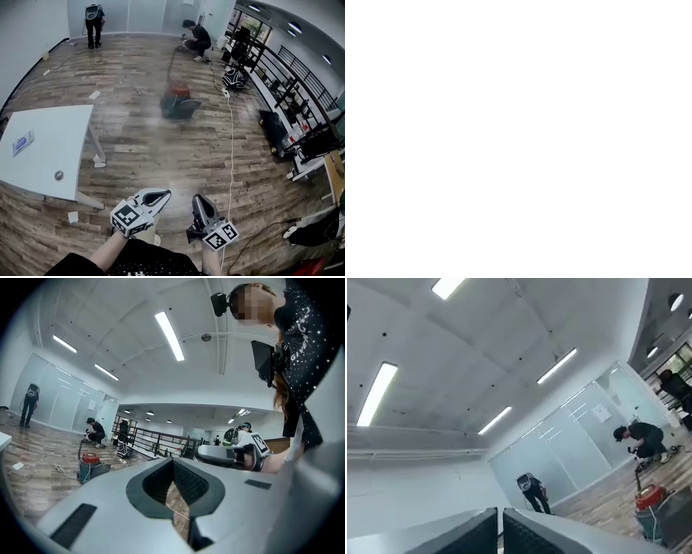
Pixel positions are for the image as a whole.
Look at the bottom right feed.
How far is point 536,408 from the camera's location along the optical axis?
545.6 cm

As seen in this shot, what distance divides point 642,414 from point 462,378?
4.92 meters

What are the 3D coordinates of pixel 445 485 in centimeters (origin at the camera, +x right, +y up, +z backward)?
(-198.3, -187.9, -394.5)

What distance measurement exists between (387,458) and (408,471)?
76.9cm

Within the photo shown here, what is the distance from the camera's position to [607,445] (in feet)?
14.41

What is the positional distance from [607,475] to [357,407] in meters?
6.28

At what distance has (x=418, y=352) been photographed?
8.842 feet

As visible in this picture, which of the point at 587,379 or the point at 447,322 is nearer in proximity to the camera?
the point at 447,322

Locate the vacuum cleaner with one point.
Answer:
[664, 515]

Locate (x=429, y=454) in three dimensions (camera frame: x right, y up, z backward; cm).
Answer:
(-226.5, -97.2, -375.1)

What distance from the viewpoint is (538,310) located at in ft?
11.53

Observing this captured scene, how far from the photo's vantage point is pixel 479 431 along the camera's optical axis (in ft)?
15.86

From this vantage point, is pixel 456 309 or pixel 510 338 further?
pixel 510 338

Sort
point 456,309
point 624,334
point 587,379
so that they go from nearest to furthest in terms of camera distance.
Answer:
point 456,309
point 624,334
point 587,379

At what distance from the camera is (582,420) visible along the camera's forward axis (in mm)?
4798

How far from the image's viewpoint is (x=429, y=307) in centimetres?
218.1

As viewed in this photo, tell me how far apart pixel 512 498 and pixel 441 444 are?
300.2 cm

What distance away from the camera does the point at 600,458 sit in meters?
4.40
